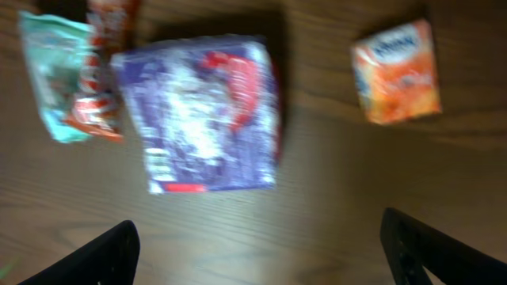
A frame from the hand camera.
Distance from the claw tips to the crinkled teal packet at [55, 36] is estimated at 23.1 centimetres.
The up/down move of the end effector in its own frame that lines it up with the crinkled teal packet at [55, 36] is 6.3 centimetres up.
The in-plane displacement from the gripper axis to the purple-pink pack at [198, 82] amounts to 3.9 centimetres left and 3.2 centimetres up.
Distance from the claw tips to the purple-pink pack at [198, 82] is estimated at 12.8 centimetres.
